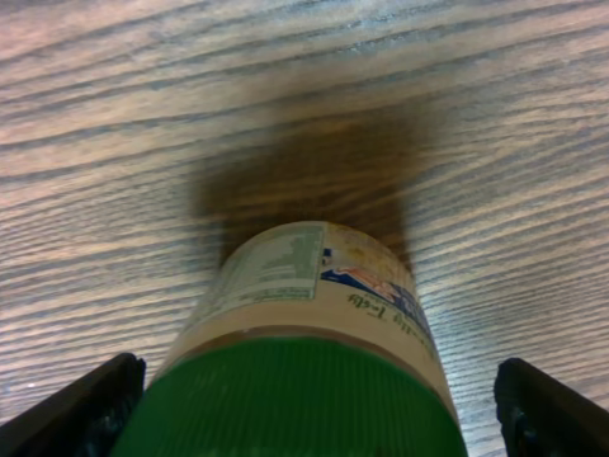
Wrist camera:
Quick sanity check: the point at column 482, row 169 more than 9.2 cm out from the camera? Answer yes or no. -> yes
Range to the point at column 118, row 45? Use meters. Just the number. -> 0.114
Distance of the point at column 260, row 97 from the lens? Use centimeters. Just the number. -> 11.5
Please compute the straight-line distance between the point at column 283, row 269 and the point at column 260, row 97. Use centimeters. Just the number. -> 5.1
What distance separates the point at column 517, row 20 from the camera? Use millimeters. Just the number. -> 102
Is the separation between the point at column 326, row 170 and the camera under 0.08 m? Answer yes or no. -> no
